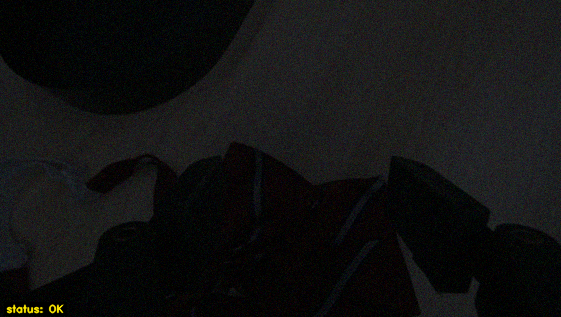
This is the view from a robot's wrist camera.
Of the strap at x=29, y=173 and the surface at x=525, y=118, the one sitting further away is the strap at x=29, y=173.
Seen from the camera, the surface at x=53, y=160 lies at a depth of 0.161 m.
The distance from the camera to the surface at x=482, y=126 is 0.143 m.
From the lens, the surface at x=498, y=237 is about 0.064 m away.
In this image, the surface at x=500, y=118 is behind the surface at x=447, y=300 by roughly 0.021 m.
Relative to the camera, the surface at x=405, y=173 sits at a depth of 0.089 m.
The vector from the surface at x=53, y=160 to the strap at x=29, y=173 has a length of 0.031 m.
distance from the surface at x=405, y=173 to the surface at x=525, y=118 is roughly 0.102 m
